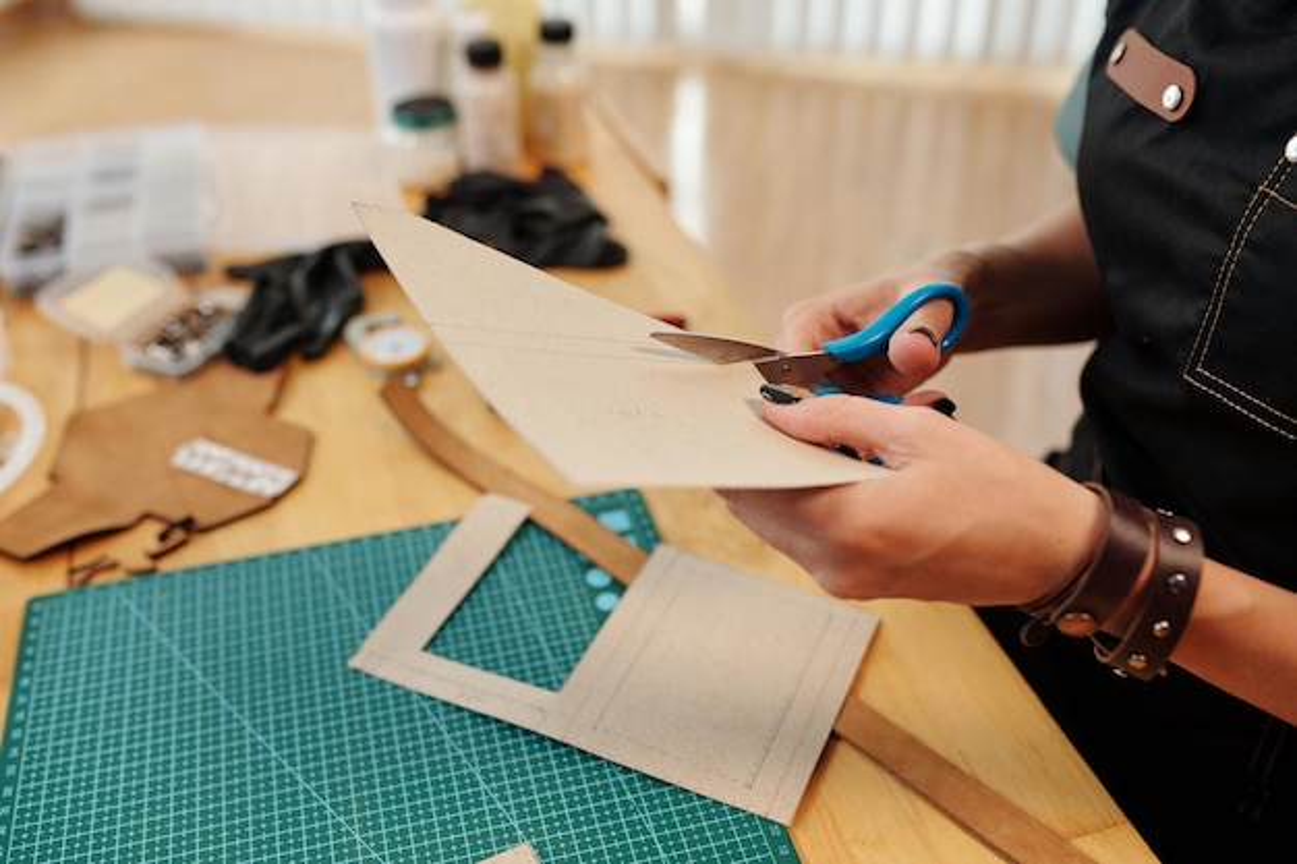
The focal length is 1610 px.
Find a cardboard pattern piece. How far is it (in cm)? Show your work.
Position in the image: (593, 371)
Endpoints: (357, 210), (875, 475)
Size in the image = sqrt((875 - 357)^2 + (475 - 210)^2) = 582 px
Actual size ≈ 24.8 cm
Depth = focal length * actual size / size in the image = 1610 * 24.8 / 582 = 68.6 cm
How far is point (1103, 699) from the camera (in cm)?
87.2
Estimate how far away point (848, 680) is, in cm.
77.5
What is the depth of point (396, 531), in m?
0.881
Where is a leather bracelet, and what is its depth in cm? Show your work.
Position in the image: (1159, 603)
Endpoints: (1130, 674), (1192, 523)
Size in the image = sqrt((1192 - 1130)^2 + (674 - 523)^2) = 163 px
Actual size ≈ 7.0 cm
Depth = focal length * actual size / size in the image = 1610 * 7.0 / 163 = 69.1 cm
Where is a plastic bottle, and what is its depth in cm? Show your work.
Position in the image: (558, 98)
Endpoints: (556, 19), (560, 166)
Size in the image = sqrt((560 - 556)^2 + (166 - 19)^2) = 147 px
Actual size ≈ 11.8 cm
Depth = focal length * actual size / size in the image = 1610 * 11.8 / 147 = 129.2 cm
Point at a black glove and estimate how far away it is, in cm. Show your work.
Position in the image: (529, 218)
Endpoints: (429, 195), (624, 247)
Size in the image = sqrt((624 - 429)^2 + (247 - 195)^2) = 202 px
Actual size ≈ 14.7 cm
Depth = focal length * actual size / size in the image = 1610 * 14.7 / 202 = 117.2 cm
